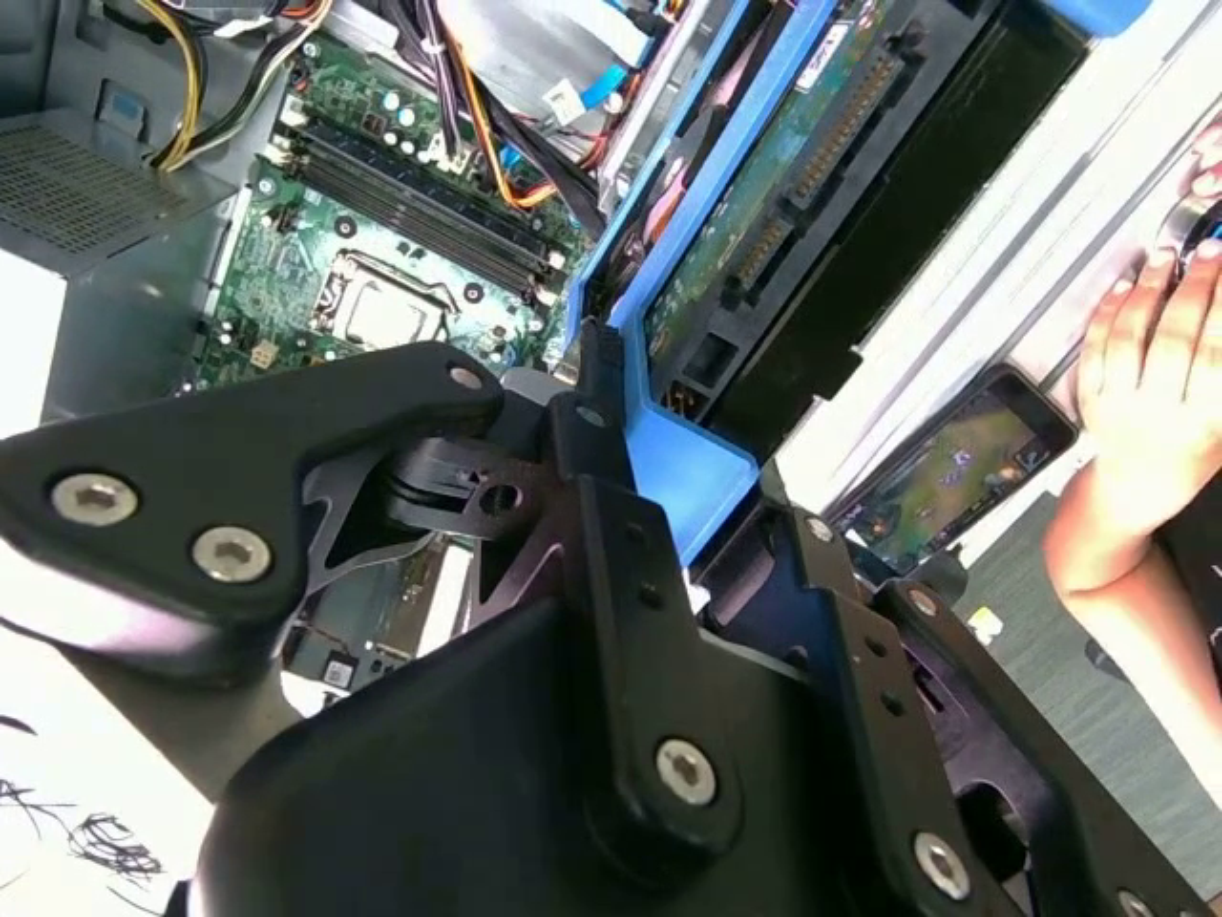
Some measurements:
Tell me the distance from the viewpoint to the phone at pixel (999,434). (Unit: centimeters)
About 47.3 centimeters.
